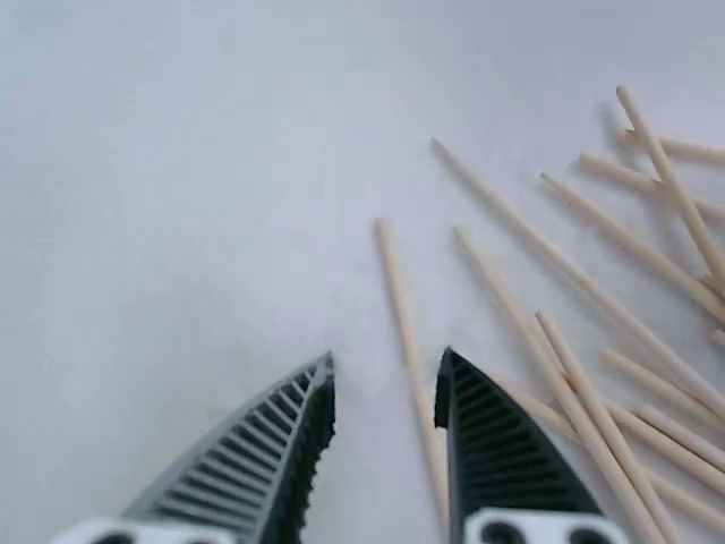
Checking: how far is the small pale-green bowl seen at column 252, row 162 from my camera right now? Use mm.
Not in view

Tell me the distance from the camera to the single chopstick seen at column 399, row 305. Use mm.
Roughly 186 mm

